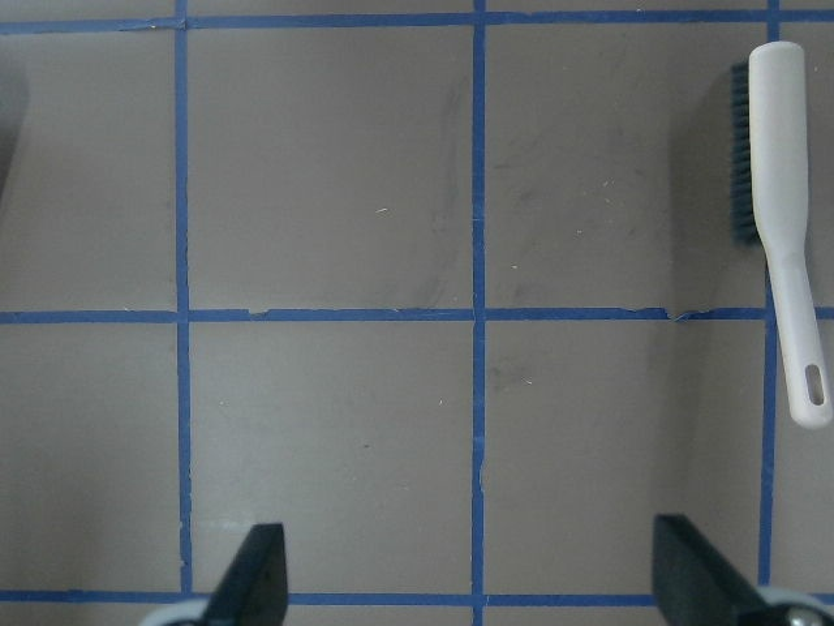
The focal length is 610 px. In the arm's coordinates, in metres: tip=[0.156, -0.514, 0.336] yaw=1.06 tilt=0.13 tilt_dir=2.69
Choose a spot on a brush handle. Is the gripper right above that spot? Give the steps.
Brush handle: pixel (777, 64)
Going straight down, the gripper lands at: (442, 395)
Error right in the picture: about 0.245 m
Error up in the picture: about 0.238 m
Picture right, in the arm's axes = (cos(yaw), sin(yaw)) = (cos(1.06), sin(1.06)) = (0.489, 0.872)
Picture up, in the arm's axes = (-sin(yaw), cos(yaw)) = (-0.872, 0.489)
Move = error right * picture right + error up * picture up = 0.245 * (0.489, 0.872) + 0.238 * (-0.872, 0.489) = (-0.088, 0.330) m
Target = tip + move = (0.156, -0.514) + (-0.088, 0.330) = (0.068, -0.184) m
Length of the move = sqrt((-0.088)^2 + 0.330^2) = 0.342 m
Lined up (within 0.02 m)? 0.342 >= 0.02, so no
